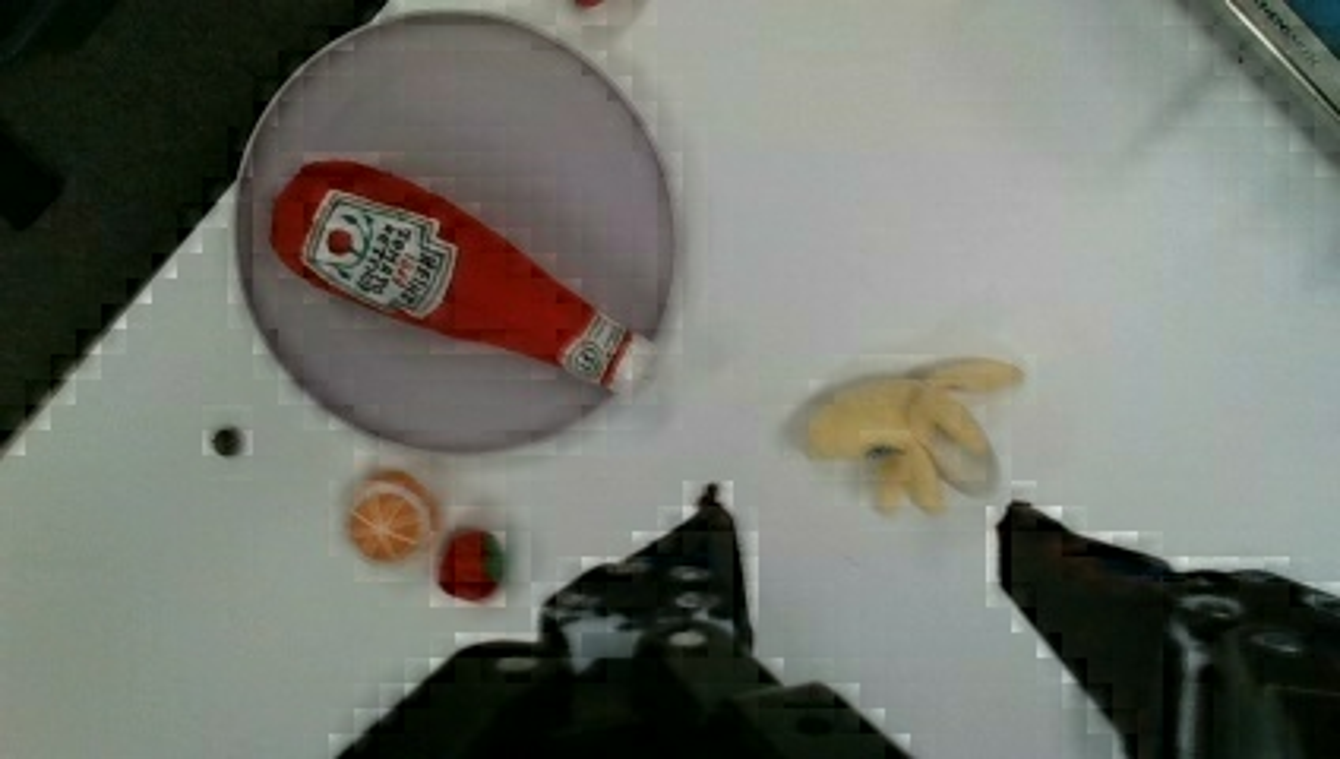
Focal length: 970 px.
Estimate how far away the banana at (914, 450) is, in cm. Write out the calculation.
Actual size ≈ 8.5 cm
Edges: (899, 371), (927, 511)
Apparent size = √((927 - 899)² + (511 - 371)²) = 143 px
Depth = focal length · actual size / apparent size = 970 · 8.5 / 143 = 57.7 cm
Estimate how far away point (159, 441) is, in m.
0.58
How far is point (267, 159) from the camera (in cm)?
55.6
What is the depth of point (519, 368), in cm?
57.8
